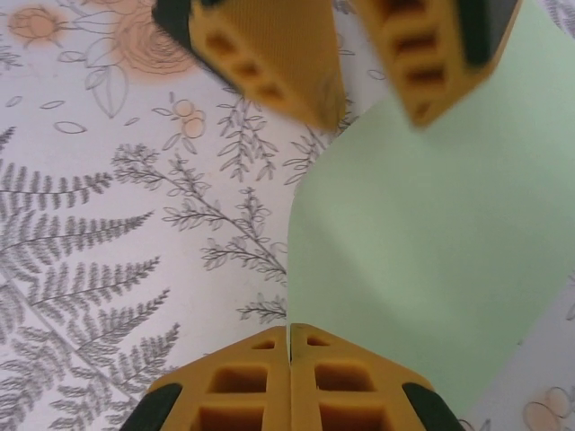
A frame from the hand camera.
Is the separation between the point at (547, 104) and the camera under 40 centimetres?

Yep

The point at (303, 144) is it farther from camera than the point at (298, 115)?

Yep

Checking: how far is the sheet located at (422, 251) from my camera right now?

~13.6 centimetres

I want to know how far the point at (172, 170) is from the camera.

~14.2 centimetres

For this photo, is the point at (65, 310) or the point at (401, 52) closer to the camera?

The point at (401, 52)

